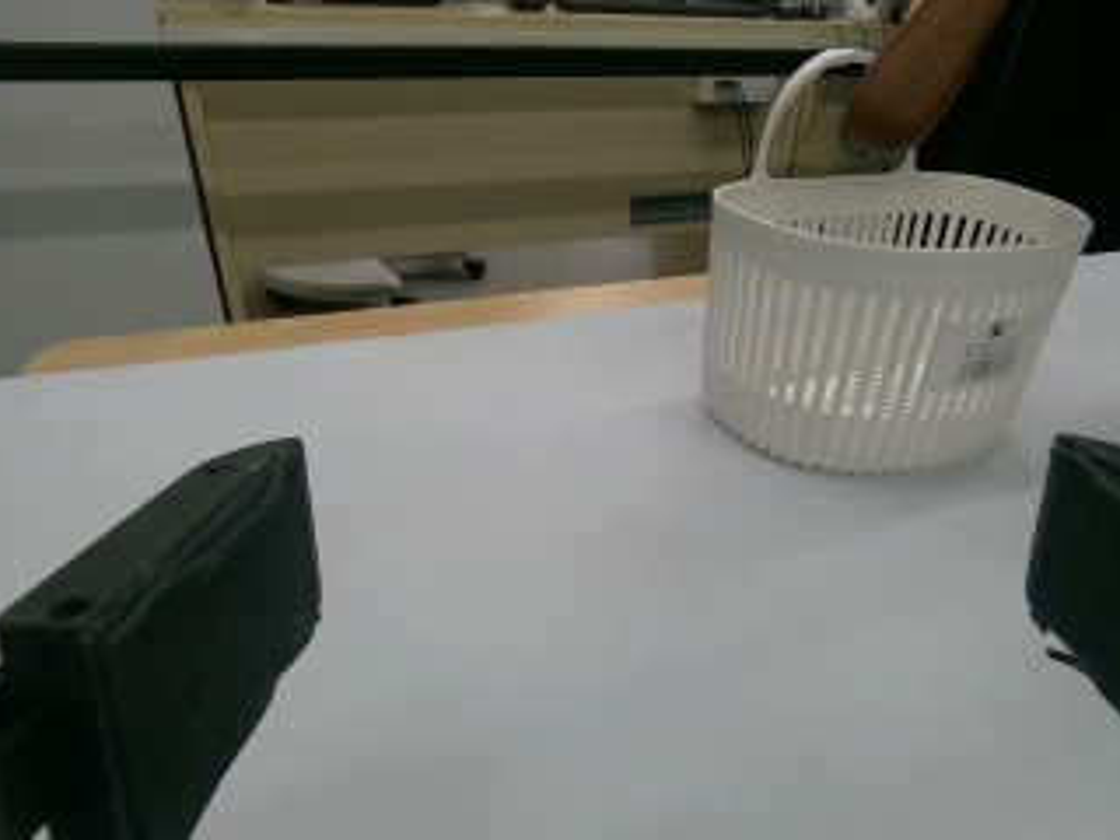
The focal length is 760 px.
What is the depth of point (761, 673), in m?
0.226
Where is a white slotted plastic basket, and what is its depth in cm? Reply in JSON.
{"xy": [876, 344], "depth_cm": 28.6}
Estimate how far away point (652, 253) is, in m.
2.181
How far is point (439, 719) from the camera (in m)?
0.209
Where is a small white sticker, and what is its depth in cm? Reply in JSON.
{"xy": [995, 355], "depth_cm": 29.5}
